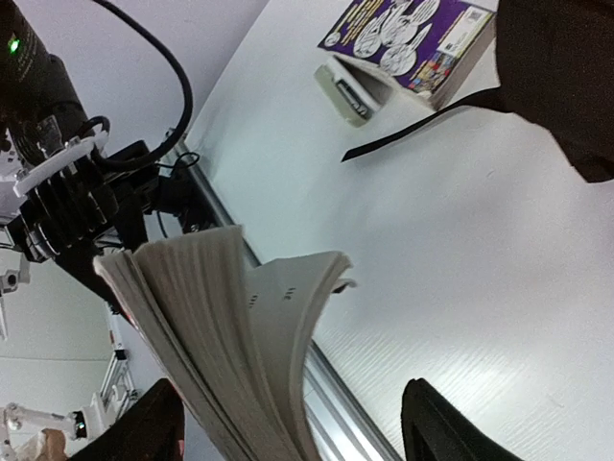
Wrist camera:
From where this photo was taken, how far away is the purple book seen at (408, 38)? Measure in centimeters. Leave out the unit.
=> 30.1
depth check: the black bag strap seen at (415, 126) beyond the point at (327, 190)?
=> Nope
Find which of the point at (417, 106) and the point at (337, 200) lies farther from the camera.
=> point at (337, 200)
